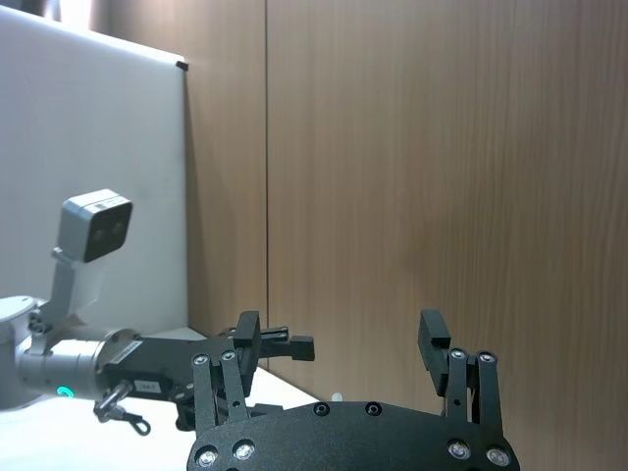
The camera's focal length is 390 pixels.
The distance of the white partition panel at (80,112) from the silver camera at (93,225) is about 72 cm.
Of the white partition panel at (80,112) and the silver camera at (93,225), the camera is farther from the white partition panel.
